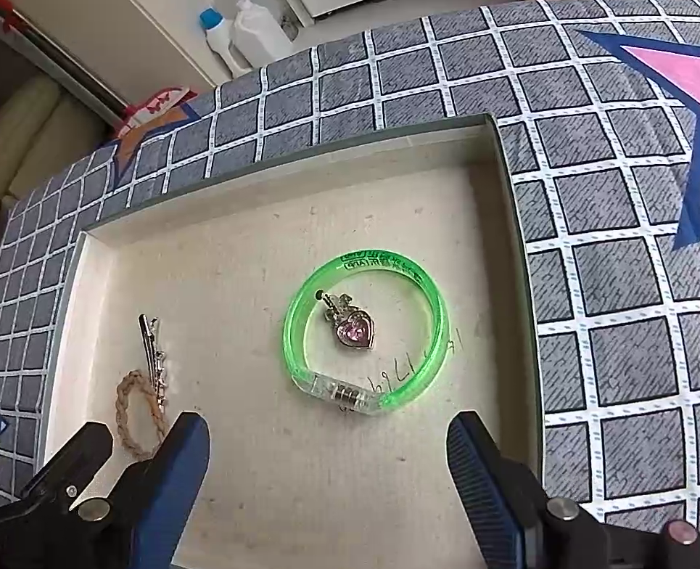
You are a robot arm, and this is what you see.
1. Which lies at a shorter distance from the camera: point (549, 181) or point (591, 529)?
That's point (591, 529).
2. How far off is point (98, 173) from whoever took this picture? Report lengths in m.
About 0.366 meters.
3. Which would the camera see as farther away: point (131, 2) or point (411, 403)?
Farther: point (131, 2)
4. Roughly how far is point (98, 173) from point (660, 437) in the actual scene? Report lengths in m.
It comes to 0.459 meters.
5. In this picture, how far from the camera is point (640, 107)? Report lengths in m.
0.194 meters.
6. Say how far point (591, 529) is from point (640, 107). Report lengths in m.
About 0.225 meters, straight-line.
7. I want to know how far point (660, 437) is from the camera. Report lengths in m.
About 0.141 meters.
